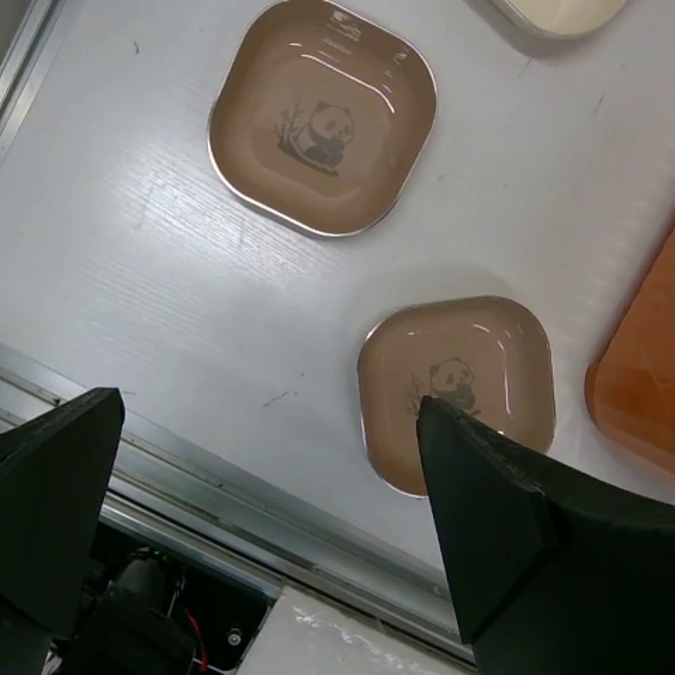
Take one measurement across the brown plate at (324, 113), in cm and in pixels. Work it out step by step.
True span ≈ 14.3 cm
Edges: (230, 73), (412, 164)
Span in the image = √((412 − 230)² + (164 − 73)²) = 203 px
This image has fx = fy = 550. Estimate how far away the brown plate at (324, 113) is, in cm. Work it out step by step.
Depth = focal length × true span ÷ span in the image = 550 × 14.3 ÷ 203 = 38.7 cm
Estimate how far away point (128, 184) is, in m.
0.41
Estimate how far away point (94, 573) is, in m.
0.42
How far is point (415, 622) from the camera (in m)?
0.46
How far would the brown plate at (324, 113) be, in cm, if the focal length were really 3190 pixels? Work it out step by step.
Depth = focal length × true span ÷ span in the image = 3190 × 14.3 ÷ 203 = 224.7 cm
